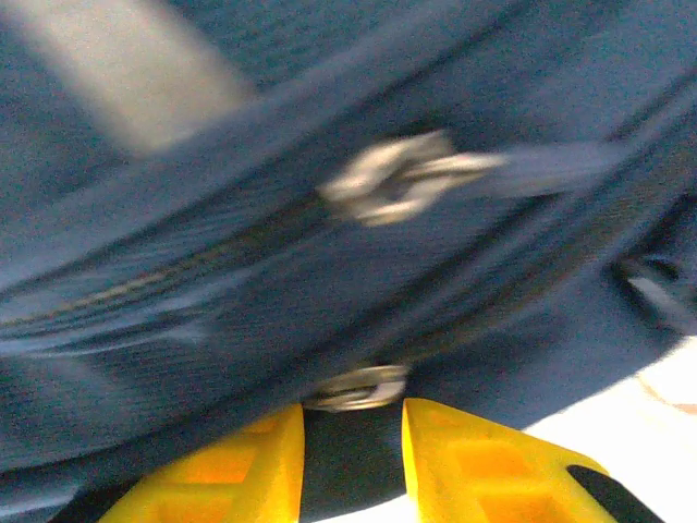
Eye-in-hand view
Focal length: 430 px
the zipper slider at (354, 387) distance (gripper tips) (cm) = 1.3
